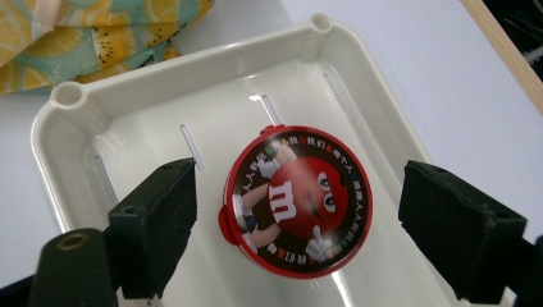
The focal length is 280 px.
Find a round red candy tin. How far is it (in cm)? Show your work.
Position in the image: (295, 215)
Edge pixels: (232, 168), (366, 235)
Apparent span = sqrt((366 - 232)^2 + (235 - 168)^2) = 150 px
Physical span: about 6.4 cm
Depth = focal length * physical span / apparent span = 280 * 6.4 / 150 = 11.9 cm
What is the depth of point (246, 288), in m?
0.173
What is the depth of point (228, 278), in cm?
17.2
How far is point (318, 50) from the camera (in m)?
0.217
